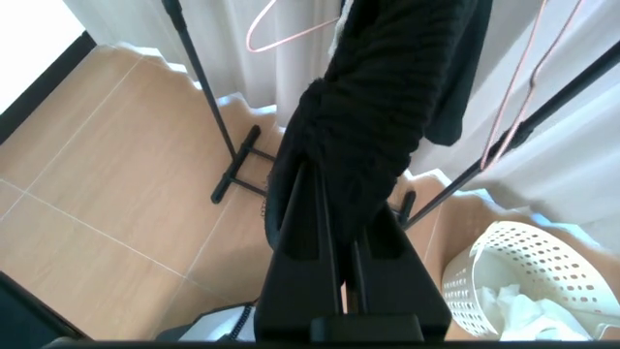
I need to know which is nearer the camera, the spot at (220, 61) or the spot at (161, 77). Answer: The closer one is the spot at (220, 61).
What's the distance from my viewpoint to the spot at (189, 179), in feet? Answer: Looks like 4.6 feet.
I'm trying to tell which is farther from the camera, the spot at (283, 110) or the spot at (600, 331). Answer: The spot at (283, 110).
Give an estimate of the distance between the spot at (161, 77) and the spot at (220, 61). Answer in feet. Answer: Roughly 1.6 feet in a straight line.
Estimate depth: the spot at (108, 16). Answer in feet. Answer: Looks like 4.8 feet.
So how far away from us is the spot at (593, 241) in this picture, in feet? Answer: Maybe 4.3 feet.
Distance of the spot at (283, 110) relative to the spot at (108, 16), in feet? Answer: Close to 3.2 feet.
